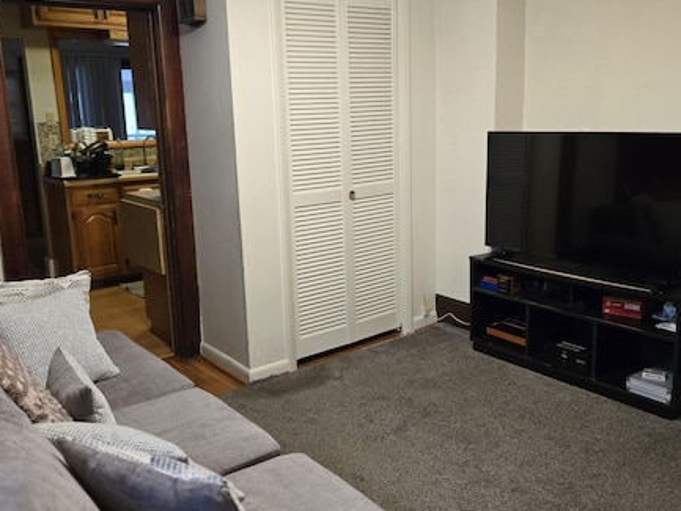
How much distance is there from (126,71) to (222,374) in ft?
14.1

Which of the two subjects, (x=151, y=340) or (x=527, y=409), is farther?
(x=151, y=340)

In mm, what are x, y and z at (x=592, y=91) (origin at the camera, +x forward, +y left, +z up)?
(3551, -1380, 897)

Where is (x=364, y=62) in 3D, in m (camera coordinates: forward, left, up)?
(3.72, -0.14, 1.10)

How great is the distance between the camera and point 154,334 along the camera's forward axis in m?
4.39

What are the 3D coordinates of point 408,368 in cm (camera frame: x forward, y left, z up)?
(363, -37, -62)

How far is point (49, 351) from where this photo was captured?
2326mm

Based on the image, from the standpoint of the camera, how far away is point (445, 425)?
9.81 ft

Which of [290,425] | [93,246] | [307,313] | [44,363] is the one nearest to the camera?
[44,363]

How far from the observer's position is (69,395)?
182 centimetres

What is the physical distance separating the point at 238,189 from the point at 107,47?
4.05 m

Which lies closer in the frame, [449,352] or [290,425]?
[290,425]

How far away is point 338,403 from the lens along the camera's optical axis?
3255mm

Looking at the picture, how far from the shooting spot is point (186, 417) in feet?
7.11

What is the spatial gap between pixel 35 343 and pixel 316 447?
1.22 m

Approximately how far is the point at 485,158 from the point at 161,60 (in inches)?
75.9

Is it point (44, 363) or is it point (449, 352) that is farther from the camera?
point (449, 352)

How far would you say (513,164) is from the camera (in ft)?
11.7

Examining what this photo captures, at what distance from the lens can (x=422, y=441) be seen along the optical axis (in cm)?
286

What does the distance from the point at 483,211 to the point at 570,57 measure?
100 centimetres

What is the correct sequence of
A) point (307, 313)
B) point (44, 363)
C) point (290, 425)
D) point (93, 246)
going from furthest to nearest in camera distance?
1. point (93, 246)
2. point (307, 313)
3. point (290, 425)
4. point (44, 363)

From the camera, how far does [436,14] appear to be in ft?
13.1

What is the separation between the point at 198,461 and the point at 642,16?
296cm
